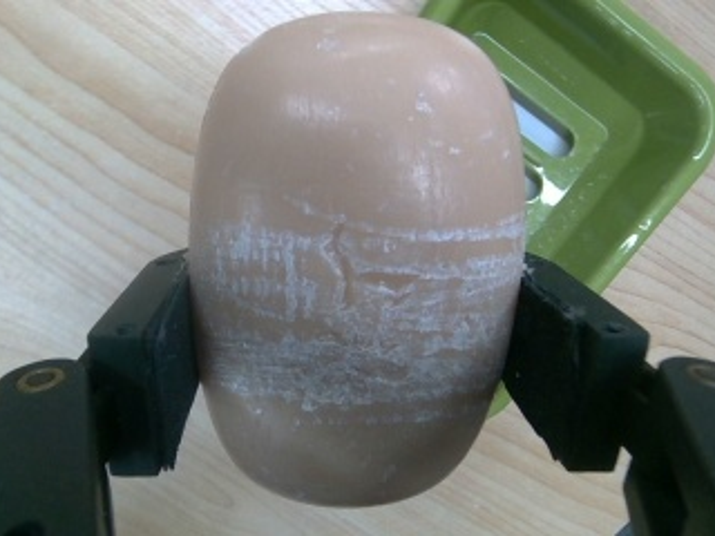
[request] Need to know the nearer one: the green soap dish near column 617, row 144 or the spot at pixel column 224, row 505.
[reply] green soap dish near column 617, row 144
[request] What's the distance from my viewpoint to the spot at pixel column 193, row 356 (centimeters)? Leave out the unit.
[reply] 8.2
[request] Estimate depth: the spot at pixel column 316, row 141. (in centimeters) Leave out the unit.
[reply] 6.3
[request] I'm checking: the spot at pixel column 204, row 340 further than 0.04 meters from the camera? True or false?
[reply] True.
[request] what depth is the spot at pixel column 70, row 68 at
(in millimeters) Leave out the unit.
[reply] 155
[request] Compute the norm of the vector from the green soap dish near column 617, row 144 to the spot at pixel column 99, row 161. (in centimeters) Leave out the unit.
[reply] 17.7
